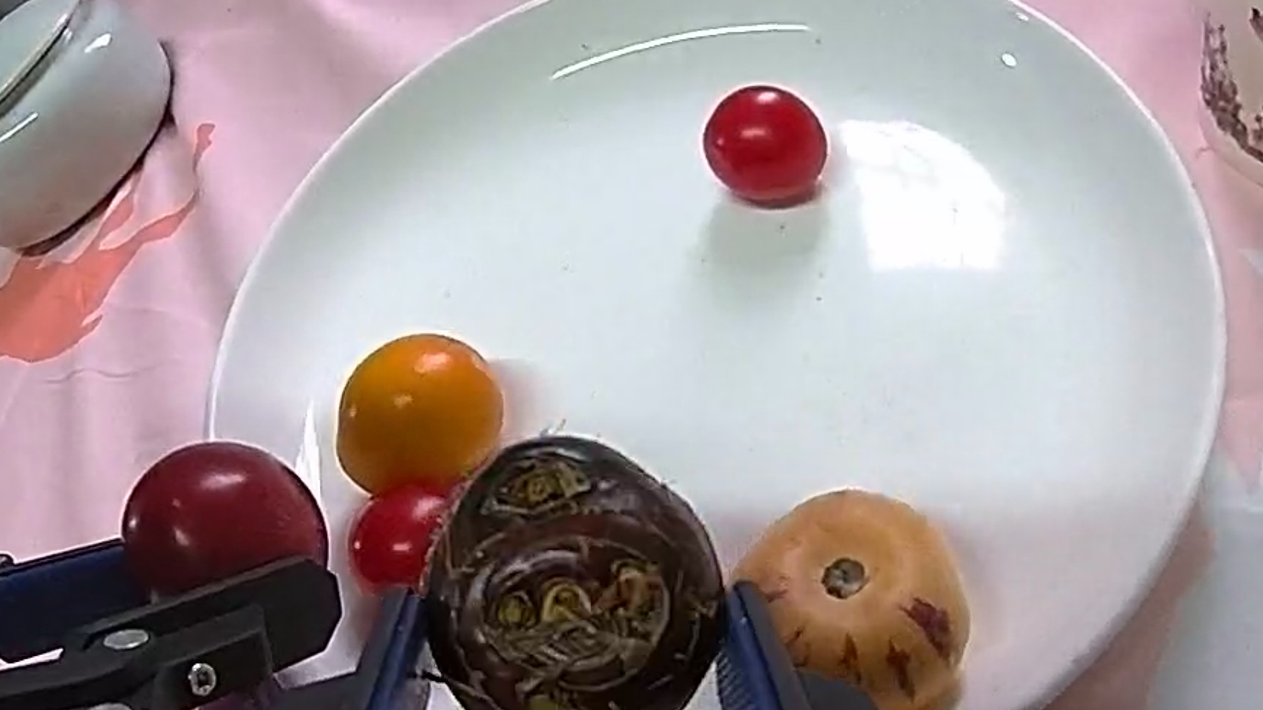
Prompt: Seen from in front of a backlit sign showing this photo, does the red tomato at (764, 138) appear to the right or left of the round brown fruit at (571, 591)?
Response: Right.

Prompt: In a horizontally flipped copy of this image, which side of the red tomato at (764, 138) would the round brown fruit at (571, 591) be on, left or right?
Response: Right.

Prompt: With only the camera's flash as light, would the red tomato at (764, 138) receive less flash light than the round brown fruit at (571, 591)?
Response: Yes.

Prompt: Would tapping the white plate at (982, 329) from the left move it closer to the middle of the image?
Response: No.

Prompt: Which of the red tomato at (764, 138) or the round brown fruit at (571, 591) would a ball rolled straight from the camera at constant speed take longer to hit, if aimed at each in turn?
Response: The red tomato.

